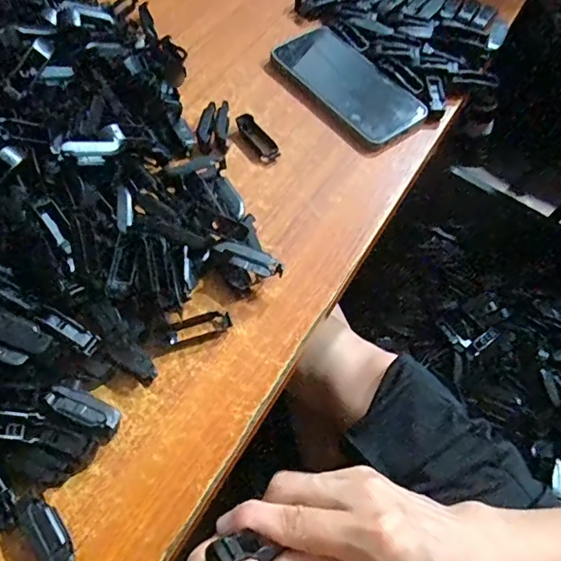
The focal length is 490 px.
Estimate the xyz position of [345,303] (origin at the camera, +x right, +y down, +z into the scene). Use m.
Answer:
(0.105, 0.037, 0.791)

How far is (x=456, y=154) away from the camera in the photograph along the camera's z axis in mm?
1228

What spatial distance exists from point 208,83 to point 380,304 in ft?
1.447

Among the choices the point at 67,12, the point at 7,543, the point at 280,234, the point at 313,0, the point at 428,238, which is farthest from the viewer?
the point at 428,238

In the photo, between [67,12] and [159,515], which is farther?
[67,12]

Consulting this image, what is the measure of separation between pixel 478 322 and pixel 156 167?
22.39 inches

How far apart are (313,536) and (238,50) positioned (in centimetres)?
47.6

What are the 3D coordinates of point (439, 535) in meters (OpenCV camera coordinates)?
(0.077, 0.123, 0.238)

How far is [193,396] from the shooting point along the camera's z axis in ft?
1.117

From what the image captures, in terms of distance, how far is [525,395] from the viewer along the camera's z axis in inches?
28.39

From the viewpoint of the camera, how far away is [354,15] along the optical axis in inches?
21.40

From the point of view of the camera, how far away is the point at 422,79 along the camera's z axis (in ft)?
1.609

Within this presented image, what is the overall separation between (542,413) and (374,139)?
50.0 cm

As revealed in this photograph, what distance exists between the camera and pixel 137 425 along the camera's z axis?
328 millimetres

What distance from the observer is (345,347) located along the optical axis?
1.708ft

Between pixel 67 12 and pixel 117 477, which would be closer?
pixel 117 477

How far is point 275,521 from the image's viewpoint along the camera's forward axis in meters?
0.230

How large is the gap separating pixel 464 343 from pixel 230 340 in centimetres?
51.7

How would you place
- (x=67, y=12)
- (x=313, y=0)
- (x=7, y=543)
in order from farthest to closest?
1. (x=313, y=0)
2. (x=67, y=12)
3. (x=7, y=543)

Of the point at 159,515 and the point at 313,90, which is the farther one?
the point at 313,90

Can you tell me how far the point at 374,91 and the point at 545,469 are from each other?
1.811ft

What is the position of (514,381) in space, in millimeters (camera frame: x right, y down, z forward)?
(348, 150, 733)

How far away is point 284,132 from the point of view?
47.2cm
